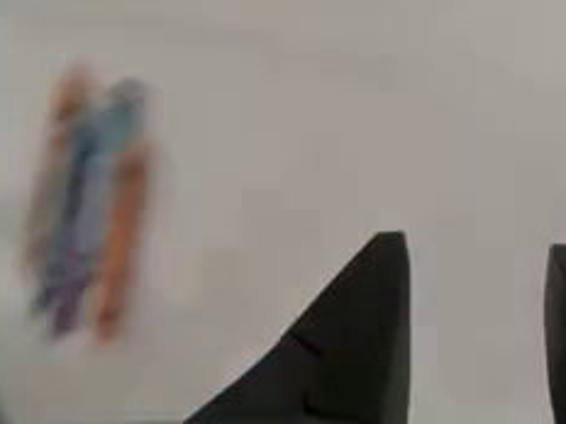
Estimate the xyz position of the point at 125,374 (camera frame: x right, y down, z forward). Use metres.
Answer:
(-0.063, 0.066, 0.345)

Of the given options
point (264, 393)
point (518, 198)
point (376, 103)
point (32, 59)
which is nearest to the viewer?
point (264, 393)

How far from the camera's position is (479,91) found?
236 millimetres

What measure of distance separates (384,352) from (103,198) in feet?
0.91

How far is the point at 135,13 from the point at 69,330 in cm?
14.0

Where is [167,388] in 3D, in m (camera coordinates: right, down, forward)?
(-0.044, 0.069, 0.330)

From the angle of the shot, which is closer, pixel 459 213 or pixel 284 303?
pixel 459 213

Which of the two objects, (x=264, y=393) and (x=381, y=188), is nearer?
(x=264, y=393)

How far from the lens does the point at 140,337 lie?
0.34 m

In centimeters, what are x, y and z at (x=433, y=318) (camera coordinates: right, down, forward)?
(4.8, 3.4, 25.2)

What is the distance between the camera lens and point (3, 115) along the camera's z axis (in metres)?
0.39

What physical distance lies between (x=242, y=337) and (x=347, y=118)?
9.3 cm

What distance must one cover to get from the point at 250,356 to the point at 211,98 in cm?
9.8

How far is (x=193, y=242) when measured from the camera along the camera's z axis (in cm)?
31.6

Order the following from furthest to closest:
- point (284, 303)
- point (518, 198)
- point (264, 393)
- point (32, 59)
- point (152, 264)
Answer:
point (32, 59) → point (152, 264) → point (284, 303) → point (518, 198) → point (264, 393)

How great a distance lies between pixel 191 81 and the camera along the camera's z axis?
0.31m

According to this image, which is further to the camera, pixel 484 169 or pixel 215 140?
pixel 215 140

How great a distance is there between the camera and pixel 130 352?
342 mm

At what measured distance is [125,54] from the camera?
1.093 feet

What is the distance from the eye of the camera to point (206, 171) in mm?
309

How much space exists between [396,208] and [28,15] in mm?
210

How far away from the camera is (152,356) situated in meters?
0.33

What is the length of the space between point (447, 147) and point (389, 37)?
0.138 ft
